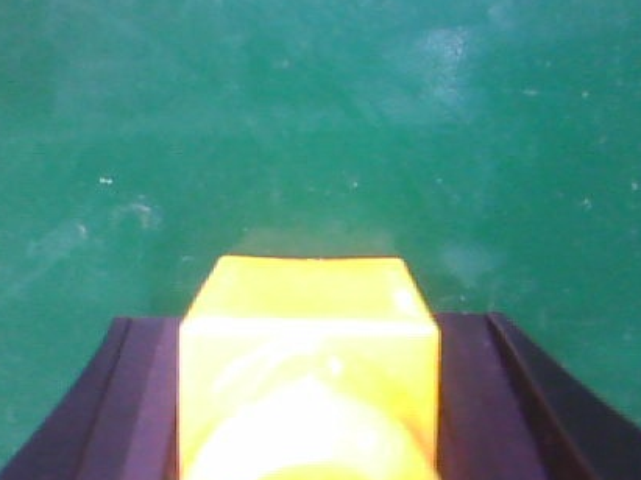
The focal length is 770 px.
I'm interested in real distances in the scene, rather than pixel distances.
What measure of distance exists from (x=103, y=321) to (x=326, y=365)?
0.238ft

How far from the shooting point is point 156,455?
8.9 cm

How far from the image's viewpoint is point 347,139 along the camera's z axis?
14.7 cm

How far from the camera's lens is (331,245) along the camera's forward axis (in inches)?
5.97

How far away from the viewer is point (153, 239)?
5.95 inches

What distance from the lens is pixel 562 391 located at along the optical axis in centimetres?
9.6

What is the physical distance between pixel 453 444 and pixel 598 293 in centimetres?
7.2

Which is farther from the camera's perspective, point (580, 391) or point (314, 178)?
point (314, 178)

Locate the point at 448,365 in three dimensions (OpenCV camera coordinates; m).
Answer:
(0.017, 0.017, 0.105)

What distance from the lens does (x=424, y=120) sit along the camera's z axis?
14.7 cm

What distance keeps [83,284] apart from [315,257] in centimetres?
4.6

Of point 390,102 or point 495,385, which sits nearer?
point 495,385

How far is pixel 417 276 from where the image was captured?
0.153 m

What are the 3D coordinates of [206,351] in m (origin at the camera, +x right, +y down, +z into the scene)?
(-0.014, 0.014, 0.097)

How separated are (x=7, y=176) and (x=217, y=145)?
41 mm

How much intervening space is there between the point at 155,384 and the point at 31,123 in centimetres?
7.1

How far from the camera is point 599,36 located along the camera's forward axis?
14.3 centimetres

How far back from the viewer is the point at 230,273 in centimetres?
13.5

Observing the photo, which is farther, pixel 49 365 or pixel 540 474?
pixel 49 365

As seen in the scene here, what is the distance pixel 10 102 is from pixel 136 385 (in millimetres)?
74

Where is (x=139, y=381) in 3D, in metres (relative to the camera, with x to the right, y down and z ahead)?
(-0.023, 0.018, 0.100)
